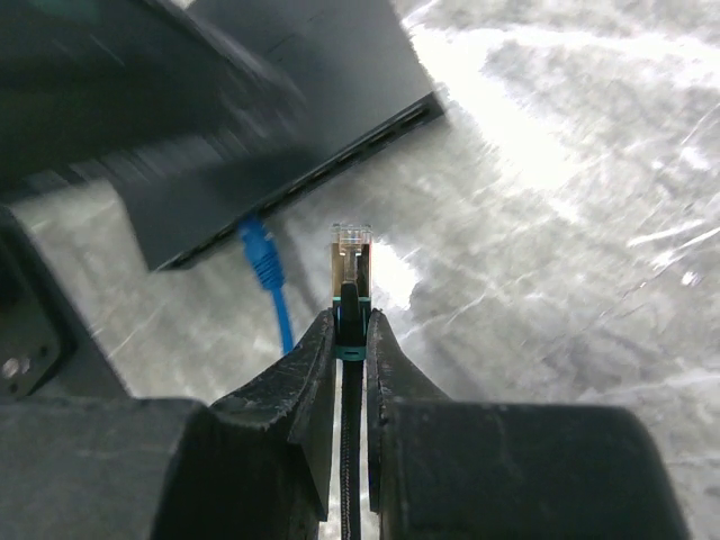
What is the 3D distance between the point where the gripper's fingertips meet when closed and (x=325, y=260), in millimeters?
66

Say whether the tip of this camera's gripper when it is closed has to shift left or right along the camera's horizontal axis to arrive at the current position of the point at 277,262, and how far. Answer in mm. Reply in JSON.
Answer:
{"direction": "left", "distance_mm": 37}

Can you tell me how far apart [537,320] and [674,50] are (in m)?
0.110

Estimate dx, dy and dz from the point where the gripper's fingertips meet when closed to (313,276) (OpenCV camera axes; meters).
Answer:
(-0.021, -0.014, 0.063)

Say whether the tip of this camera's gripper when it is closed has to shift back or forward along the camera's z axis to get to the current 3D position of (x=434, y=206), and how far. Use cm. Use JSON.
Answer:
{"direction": "forward", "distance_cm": 4.1}

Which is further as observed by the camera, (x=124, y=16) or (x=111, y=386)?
(x=111, y=386)

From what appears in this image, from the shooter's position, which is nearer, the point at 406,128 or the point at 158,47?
the point at 158,47

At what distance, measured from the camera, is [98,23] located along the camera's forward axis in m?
0.088

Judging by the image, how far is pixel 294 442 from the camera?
48 mm

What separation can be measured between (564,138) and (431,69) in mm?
63

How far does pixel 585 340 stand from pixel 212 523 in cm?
16.8

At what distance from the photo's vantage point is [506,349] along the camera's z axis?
7.18 inches

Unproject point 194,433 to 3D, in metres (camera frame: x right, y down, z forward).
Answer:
(-0.013, 0.012, 0.032)

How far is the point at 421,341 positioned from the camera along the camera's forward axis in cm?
19.5

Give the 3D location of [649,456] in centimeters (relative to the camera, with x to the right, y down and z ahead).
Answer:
(2.1, 1.4, 3.3)

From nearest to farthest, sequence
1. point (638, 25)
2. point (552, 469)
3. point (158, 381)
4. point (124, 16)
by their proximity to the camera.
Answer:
point (552, 469) < point (124, 16) < point (638, 25) < point (158, 381)

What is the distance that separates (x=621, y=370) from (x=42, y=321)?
1.029 ft

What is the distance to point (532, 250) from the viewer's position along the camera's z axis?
0.581 feet

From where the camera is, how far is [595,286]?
0.556 ft

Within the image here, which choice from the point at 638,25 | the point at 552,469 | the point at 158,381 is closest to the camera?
the point at 552,469

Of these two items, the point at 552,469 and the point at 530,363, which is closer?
the point at 552,469

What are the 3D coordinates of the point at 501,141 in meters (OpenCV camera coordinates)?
(0.054, -0.052, 0.180)

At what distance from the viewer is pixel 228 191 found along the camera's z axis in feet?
0.651

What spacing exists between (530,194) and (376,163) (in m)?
0.067

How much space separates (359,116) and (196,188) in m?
0.085

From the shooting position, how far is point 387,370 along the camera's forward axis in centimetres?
9.4

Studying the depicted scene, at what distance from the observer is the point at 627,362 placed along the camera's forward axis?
0.167m
